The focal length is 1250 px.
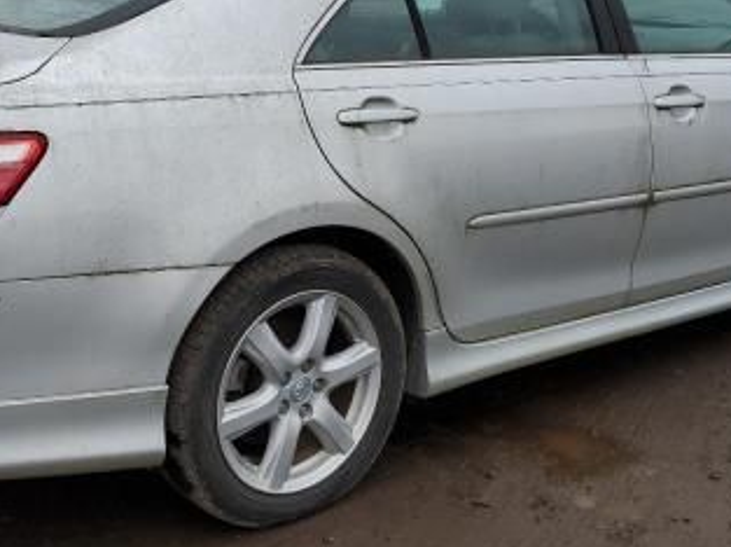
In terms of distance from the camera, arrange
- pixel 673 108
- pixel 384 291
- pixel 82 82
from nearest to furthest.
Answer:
pixel 82 82, pixel 384 291, pixel 673 108

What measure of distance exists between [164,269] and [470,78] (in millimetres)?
1103

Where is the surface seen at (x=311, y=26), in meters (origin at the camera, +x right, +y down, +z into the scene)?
(-0.13, -0.61, 3.09)

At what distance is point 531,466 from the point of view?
3564 mm

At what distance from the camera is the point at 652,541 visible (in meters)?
3.18

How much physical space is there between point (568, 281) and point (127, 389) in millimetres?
1466

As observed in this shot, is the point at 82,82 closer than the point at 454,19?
Yes

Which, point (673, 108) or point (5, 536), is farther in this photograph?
point (673, 108)

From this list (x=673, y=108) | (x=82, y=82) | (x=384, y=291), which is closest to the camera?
(x=82, y=82)

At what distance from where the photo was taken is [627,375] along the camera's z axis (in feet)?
14.1

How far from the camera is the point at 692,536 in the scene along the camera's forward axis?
3.20 metres

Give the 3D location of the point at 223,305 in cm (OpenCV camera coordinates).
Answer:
(-33, 7, 286)

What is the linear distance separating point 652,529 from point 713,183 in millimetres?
1280

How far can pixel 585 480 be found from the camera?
11.5 ft

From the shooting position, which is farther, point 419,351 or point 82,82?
point 419,351

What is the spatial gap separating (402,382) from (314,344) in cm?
34

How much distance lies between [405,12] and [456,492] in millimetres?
1286

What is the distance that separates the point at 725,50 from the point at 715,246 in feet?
2.16

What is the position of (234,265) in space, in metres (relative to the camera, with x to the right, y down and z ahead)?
(-0.30, -0.02, 2.84)

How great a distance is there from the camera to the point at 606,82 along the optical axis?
12.2ft

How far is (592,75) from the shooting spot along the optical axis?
3.70 meters

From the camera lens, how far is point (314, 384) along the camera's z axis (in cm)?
313

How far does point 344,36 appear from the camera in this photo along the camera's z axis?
124 inches
